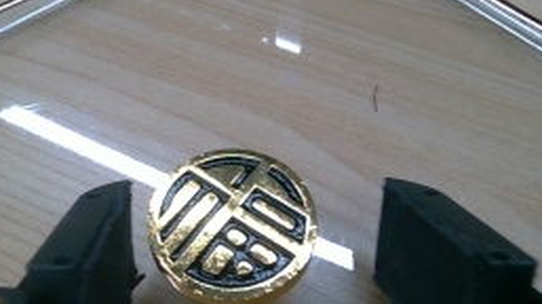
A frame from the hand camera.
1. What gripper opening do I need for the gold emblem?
about 1.3 in
